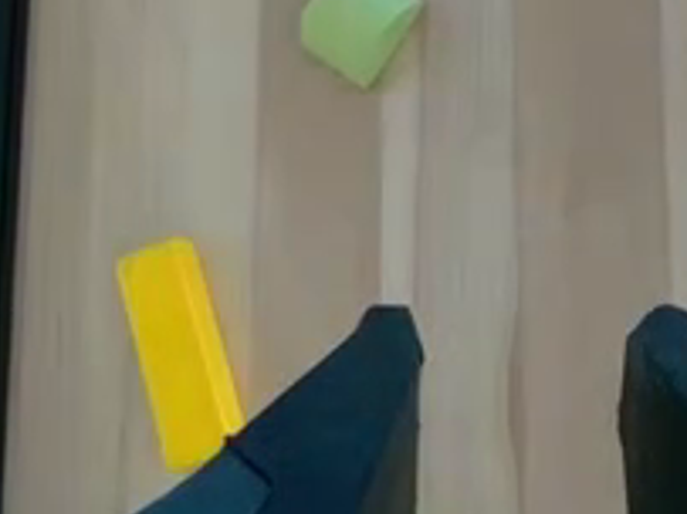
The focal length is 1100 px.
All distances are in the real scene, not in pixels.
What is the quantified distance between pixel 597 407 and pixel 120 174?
7.61 inches

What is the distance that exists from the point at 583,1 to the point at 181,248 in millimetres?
161

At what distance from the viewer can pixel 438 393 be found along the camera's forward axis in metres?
0.35

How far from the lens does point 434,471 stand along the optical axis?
0.35m

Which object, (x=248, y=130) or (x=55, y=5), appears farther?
(x=55, y=5)

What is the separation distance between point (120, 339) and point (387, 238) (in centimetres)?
10.7

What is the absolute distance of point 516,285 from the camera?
348 millimetres

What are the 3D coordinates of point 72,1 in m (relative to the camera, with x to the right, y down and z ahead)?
(-0.105, -0.100, 0.429)

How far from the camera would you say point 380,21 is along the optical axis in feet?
1.19

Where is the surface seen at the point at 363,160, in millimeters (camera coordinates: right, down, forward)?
(8, -33, 374)

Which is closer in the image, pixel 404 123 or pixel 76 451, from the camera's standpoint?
pixel 404 123

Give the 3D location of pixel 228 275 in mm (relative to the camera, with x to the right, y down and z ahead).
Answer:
(-39, 6, 390)

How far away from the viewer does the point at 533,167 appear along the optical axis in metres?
0.35

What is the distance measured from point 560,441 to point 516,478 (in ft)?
0.06

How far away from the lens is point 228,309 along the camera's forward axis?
1.272 ft

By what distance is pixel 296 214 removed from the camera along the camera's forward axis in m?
0.38

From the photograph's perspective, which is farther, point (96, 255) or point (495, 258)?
point (96, 255)

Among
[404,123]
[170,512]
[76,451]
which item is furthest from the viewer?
[76,451]

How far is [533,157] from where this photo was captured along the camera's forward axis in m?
0.35

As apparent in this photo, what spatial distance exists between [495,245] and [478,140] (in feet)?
0.12

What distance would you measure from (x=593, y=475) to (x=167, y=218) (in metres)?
0.17

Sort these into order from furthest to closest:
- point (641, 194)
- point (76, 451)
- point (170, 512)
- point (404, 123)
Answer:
point (76, 451), point (404, 123), point (641, 194), point (170, 512)

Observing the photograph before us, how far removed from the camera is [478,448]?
0.35m
